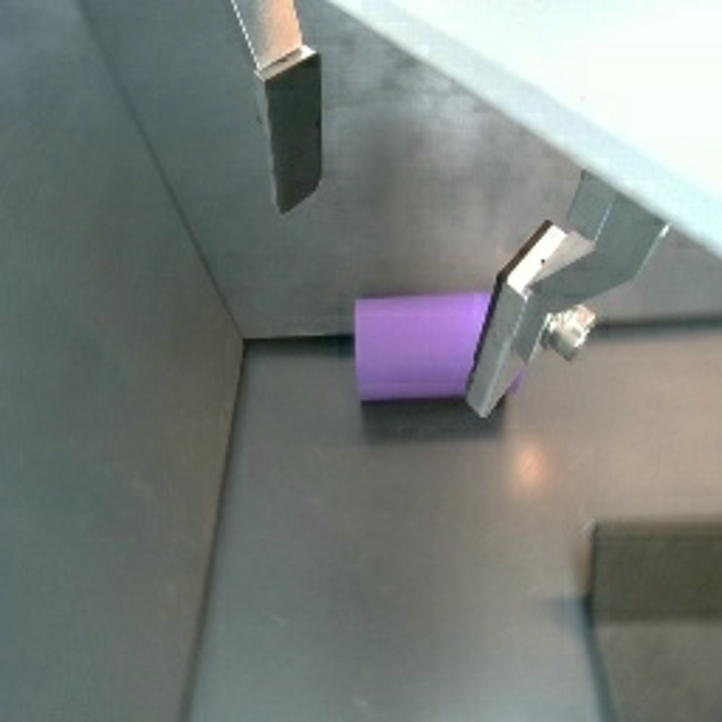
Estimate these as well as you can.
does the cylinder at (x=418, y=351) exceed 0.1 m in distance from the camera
yep
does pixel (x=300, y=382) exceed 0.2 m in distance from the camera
yep
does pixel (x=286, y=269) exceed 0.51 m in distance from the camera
nope
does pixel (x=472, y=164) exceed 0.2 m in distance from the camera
yep
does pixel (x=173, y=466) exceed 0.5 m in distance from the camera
nope
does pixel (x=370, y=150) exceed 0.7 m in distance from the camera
nope
